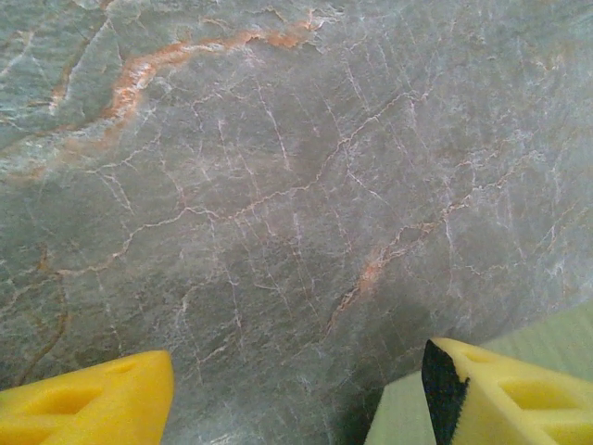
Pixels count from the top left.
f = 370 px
Checking: how far is pixel [449, 134] from my camera right now?
around 192 millimeters

Depth of pixel [179, 38] from the viewer?
around 110 millimeters

Work out how far pixel [186, 228] is from the camera's viewpoint.
around 111 millimeters

Can you tell how far pixel [391, 243] is from the camera?
around 165 millimeters

whats closer to the camera pixel [164, 226] or pixel [440, 425]
pixel [440, 425]

How much distance separates the camera from pixel [189, 255]?
around 112 millimeters

